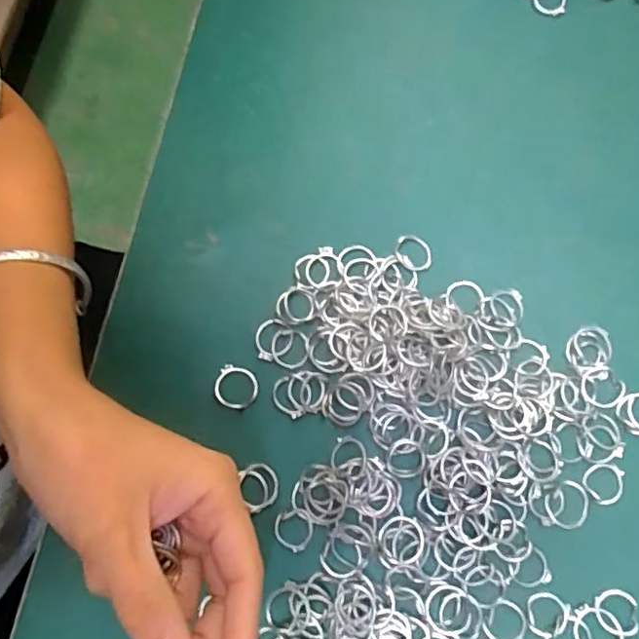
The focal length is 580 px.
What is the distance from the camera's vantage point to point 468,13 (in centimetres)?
34.2

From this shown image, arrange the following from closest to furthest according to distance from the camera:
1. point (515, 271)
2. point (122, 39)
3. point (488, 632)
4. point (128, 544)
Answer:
point (128, 544) < point (488, 632) < point (515, 271) < point (122, 39)

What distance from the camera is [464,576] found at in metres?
0.283

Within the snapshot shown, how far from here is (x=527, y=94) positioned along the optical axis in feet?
1.083

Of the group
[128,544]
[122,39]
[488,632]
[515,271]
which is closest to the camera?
[128,544]

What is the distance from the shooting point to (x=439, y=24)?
1.115ft

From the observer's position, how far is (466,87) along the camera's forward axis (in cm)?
33.1

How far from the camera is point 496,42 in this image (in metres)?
0.337

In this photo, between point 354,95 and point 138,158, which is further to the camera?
point 138,158

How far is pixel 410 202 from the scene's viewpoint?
321 millimetres

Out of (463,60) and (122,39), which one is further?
(122,39)

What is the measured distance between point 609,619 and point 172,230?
0.970ft

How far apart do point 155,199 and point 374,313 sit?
0.140 meters

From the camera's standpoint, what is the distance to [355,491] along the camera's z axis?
28.7cm

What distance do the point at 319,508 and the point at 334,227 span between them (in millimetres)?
150

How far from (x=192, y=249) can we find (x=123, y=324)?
0.180 feet

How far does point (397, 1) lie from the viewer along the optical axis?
0.345 metres

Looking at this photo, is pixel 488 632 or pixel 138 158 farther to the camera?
pixel 138 158

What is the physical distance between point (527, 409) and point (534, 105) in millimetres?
175

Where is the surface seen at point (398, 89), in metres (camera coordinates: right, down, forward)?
(0.047, -0.136, 0.336)

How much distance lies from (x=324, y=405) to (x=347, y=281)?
67 millimetres

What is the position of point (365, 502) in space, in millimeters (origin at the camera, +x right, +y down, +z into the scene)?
(23, 90, 288)

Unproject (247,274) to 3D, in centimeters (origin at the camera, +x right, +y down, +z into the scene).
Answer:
(-3.9, -2.5, 31.8)
